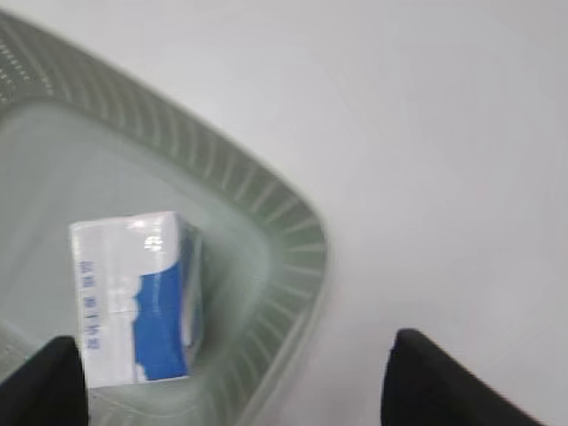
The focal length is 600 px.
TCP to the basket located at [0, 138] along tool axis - 20.1 centimeters
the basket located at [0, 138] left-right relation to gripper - left
